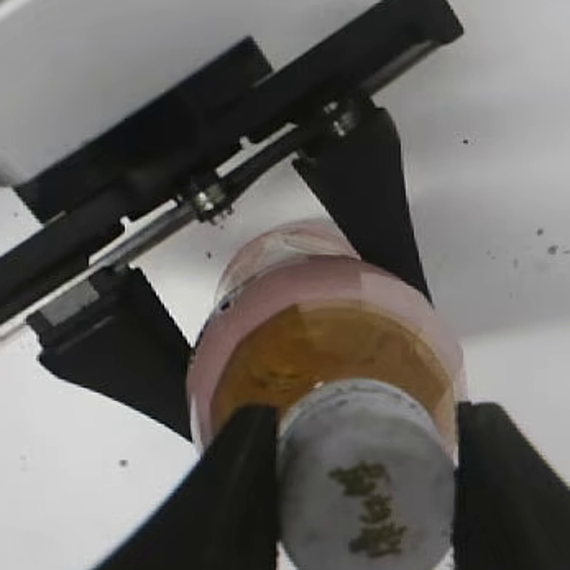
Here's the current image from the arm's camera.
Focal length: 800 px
fingers-to-cap at pixel (367, 511) vertical offset, tool frame: 4 mm down
